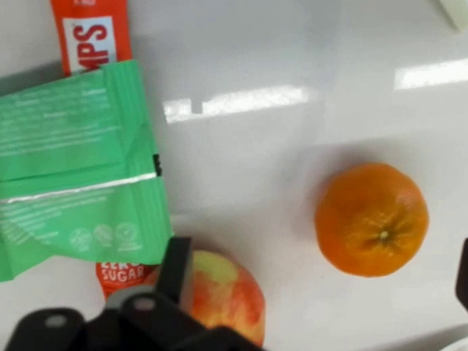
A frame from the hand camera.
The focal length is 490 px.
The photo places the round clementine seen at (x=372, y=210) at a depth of 21.8 centimetres.
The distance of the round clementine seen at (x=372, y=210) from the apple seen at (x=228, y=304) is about 7.6 centimetres.
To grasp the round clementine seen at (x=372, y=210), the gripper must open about 4.9 centimetres.
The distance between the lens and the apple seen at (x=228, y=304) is 22.1 centimetres.
